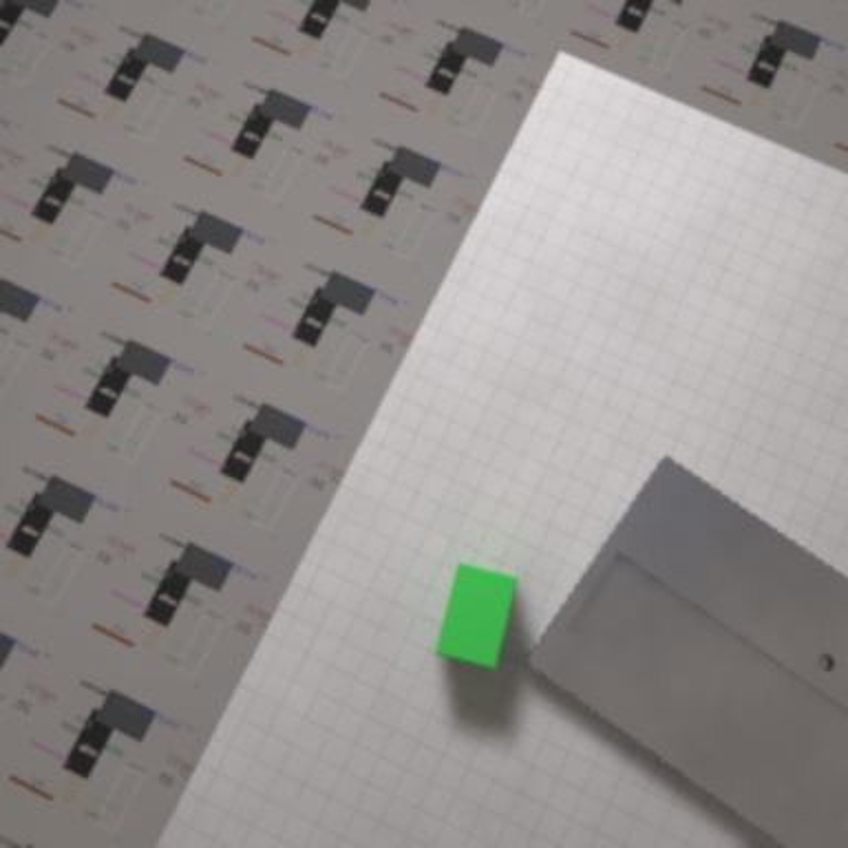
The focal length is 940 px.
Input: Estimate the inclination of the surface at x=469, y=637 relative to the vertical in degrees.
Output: Approx. 90°.
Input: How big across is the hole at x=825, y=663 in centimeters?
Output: Approx. 1.0 cm.
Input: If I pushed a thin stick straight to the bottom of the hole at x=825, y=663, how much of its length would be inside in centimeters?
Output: Approx. 1.0 cm.
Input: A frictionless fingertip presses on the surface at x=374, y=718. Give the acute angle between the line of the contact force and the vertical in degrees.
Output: Approx. 0°.
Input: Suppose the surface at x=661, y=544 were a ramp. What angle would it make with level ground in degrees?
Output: Approx. 0°.
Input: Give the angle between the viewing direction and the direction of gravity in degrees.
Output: Approx. 12°.
